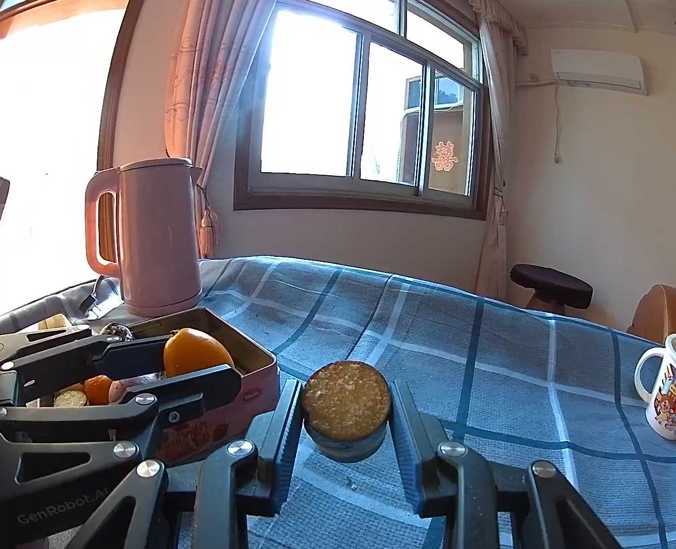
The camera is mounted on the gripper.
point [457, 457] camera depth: 0.2 ft.
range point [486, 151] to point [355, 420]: 7.9 ft.
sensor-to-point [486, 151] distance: 6.6 ft.
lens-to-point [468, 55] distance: 6.1 ft.
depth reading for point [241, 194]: 3.8 ft.
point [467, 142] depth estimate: 6.6 ft.
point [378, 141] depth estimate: 5.2 ft.
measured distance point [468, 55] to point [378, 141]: 4.4 ft.
